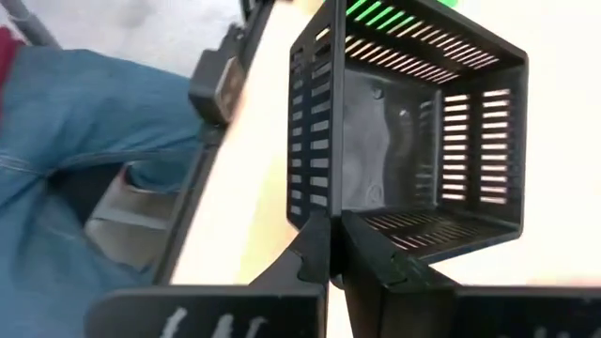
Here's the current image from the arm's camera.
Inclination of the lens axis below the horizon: 71 deg
